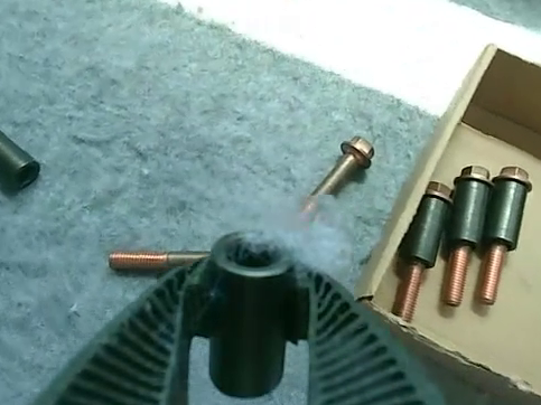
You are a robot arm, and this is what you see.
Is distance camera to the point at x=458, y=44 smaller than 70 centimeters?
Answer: Yes.
